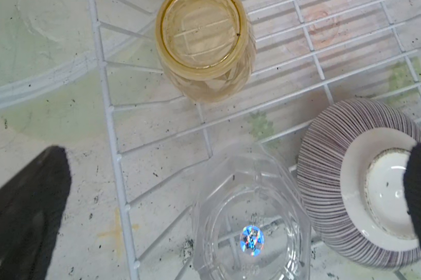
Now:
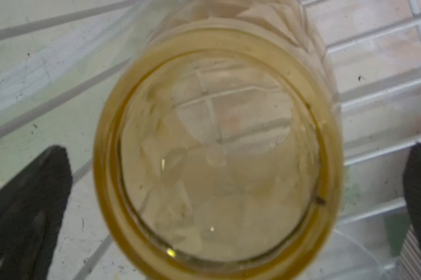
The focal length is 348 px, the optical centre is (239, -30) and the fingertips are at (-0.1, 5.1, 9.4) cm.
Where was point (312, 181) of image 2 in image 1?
[235, 30]
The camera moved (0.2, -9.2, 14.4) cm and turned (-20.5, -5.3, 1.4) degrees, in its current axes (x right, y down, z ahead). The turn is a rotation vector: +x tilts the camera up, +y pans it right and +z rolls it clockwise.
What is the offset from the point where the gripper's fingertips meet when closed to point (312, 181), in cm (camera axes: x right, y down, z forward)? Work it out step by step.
Same point in image 1: (235, 30)
Lens distortion: small
With the camera's turn undone = (235, 30) rotated by (20.5, 5.3, -1.4) degrees = (268, -96)
Parallax in y = -96 − 181 = -277 px
Pixels from centre = -96 − (-30) = -66 px
Depth = (focal length × move down − pixels from centre × move ahead) / parallax = (348 × (-9.2) − (-66) × 14.4) / (-277) = (-3201.6 − (-950.4)) / (-277) = -2251.2 / (-277) = 8.1 cm
Right of the camera ≈ 1.7 cm
Down from the camera ≈ 4.6 cm
From the fingertips = (right, down, depth) − fingertips = (1.7, 4.6, 8.1) − (-0.1, 5.1, 9.4) = (1.8, -0.5, -1.3) cm
Would the fingertips close on that exact spot? yes
